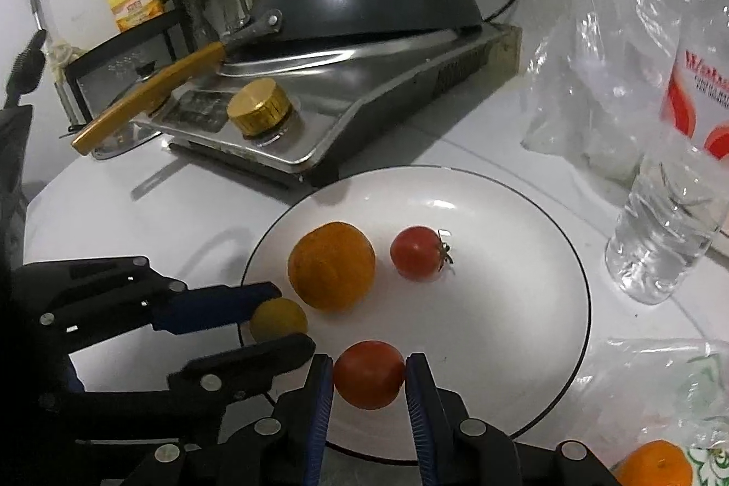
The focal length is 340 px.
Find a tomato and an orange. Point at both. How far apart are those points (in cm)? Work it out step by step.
Tomato: at (368, 372), depth ~ 11.5 cm
Orange: at (331, 266), depth ~ 15.1 cm
Difference in the image plane ~ 4.1 cm
Depth difference = 15.1 - 11.5 = 3.6 cm
Distance = sqrt(difference in the image plane**2 + depth difference**2) = sqrt(4.1**2 + 3.6**2) = 5.5 cm
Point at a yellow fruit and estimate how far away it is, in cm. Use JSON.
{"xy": [279, 318], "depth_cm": 13.7}
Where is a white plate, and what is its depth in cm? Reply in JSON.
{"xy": [502, 325], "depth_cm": 16.1}
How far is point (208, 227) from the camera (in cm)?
25.2
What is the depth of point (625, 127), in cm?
16.7
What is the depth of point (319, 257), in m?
0.152
